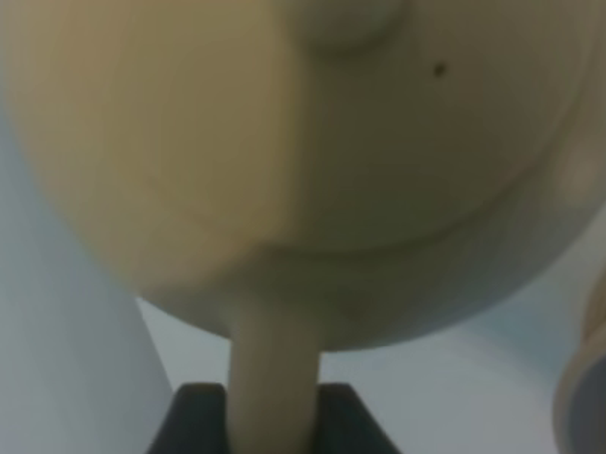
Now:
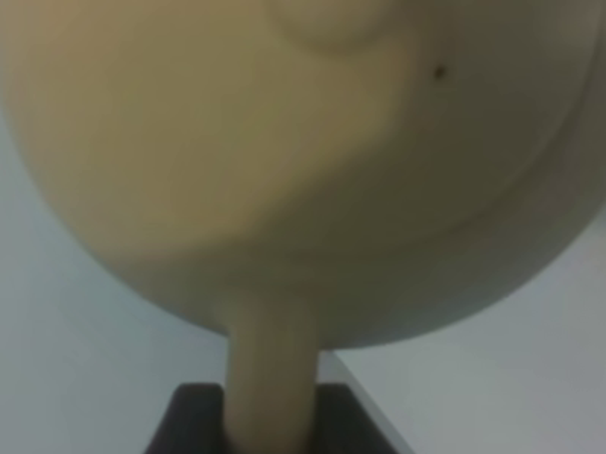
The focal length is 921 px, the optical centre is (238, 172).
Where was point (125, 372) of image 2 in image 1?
out of view
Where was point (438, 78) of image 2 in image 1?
moved
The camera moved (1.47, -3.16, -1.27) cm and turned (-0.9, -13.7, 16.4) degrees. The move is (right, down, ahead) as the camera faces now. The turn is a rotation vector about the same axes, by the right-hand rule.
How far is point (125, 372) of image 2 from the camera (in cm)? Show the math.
In image 1: out of view, so can't triangulate
Depth by eye ≈ 38.0 cm
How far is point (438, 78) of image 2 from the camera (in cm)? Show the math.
In image 1: it moved, so can't triangulate
Depth by eye ≈ 8.3 cm
